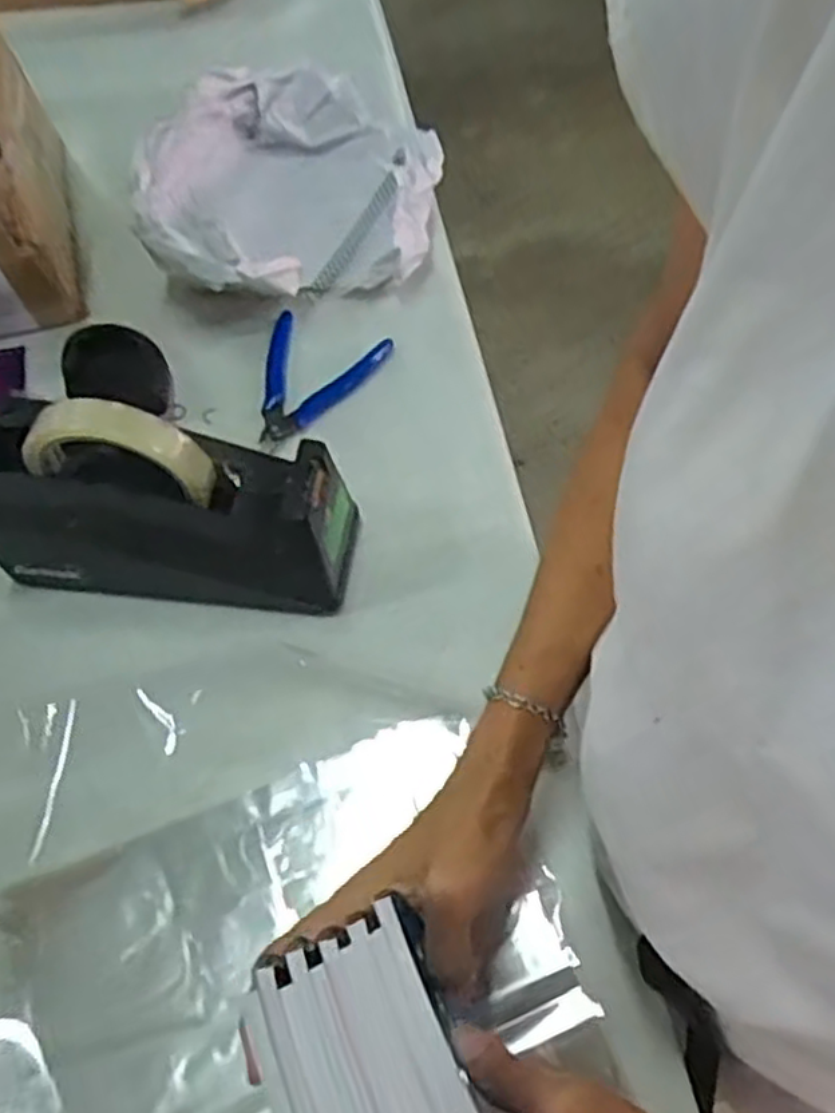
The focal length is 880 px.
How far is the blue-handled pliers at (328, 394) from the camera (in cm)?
63.5
